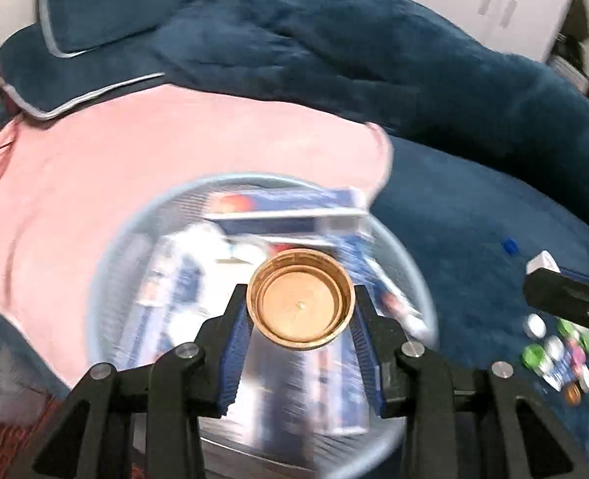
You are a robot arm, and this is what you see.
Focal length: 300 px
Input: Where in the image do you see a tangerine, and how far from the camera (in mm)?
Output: The camera can't see the tangerine from here.
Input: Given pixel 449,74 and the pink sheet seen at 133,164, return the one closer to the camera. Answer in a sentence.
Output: The pink sheet seen at 133,164 is closest.
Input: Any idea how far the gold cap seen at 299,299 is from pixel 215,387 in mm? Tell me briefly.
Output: Roughly 59 mm.
